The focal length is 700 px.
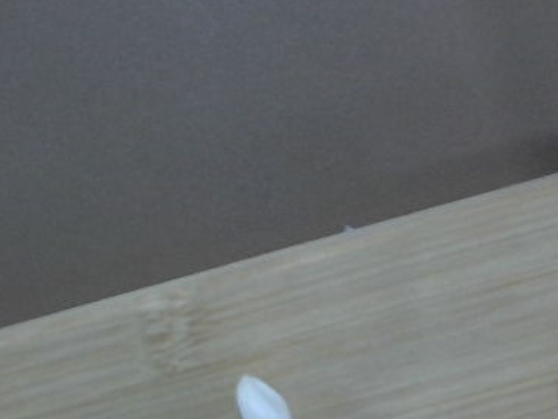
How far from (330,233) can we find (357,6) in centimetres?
5.7

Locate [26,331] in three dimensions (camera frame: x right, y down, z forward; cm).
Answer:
(-5.9, 2.9, 16.1)

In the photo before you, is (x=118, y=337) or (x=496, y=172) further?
(x=496, y=172)

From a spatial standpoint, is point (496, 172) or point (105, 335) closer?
point (105, 335)

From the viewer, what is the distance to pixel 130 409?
162 millimetres

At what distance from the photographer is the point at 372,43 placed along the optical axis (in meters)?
0.179

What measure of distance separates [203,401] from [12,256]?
0.201ft

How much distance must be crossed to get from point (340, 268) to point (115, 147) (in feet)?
0.211

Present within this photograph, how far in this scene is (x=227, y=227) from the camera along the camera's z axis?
178mm

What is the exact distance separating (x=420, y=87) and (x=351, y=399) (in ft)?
0.257

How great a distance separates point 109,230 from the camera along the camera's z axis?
6.96 inches

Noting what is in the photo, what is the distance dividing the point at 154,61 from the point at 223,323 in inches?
2.66

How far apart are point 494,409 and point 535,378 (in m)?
0.012

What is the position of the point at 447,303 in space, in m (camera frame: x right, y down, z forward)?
(0.038, 0.022, 0.165)

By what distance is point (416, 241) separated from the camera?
0.164 m

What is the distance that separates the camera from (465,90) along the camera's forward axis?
0.180m

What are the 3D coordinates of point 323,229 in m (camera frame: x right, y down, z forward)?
(0.011, 0.005, 0.180)

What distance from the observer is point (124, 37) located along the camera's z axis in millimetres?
175

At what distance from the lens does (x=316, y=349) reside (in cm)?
16.4

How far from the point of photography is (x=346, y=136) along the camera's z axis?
0.179 meters
